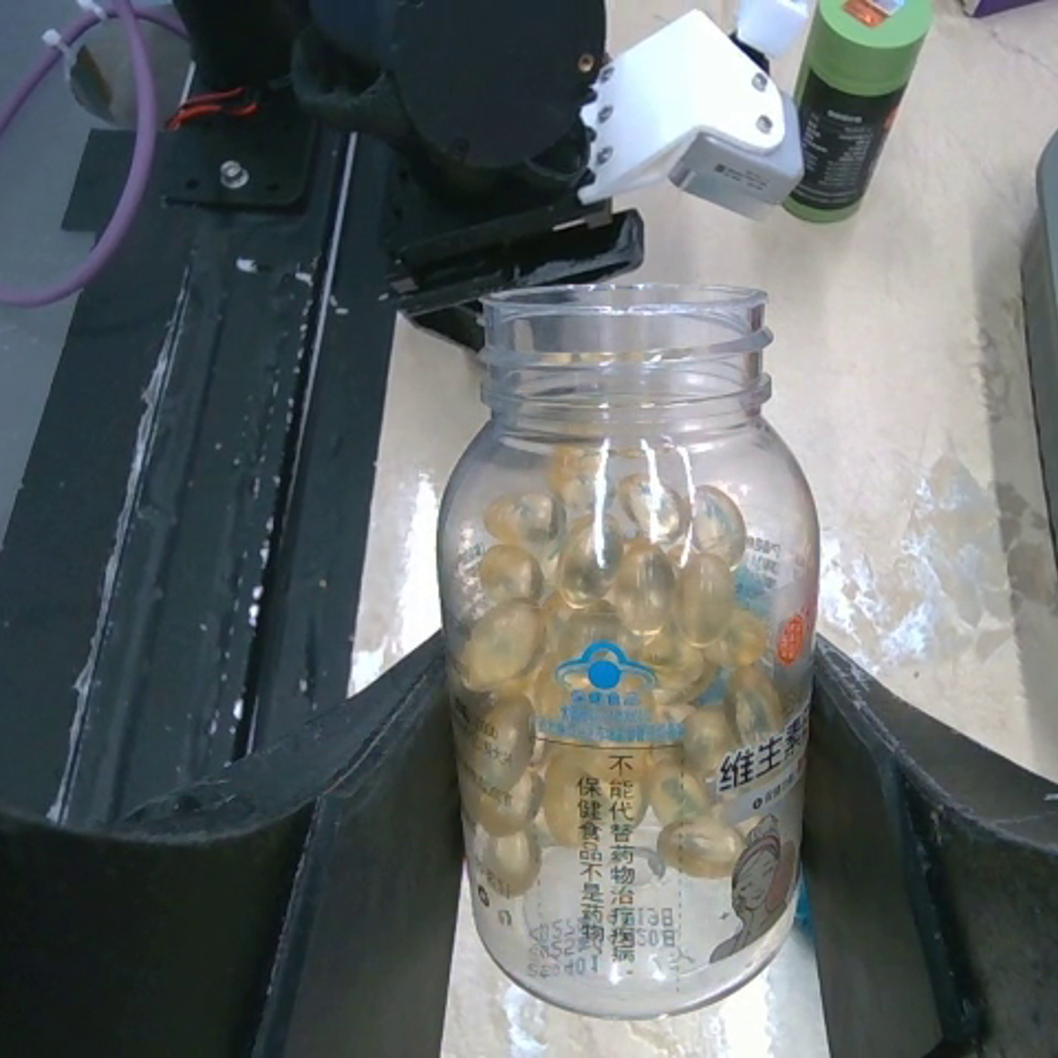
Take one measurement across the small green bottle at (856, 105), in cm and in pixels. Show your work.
Real span ≈ 4.7 cm
Edge pixels: (798, 84), (893, 119)
Span in the image = sqrt((893 - 798)^2 + (119 - 84)^2) = 101 px
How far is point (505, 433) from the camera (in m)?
0.101
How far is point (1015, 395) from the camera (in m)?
0.424
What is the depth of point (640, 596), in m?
0.095
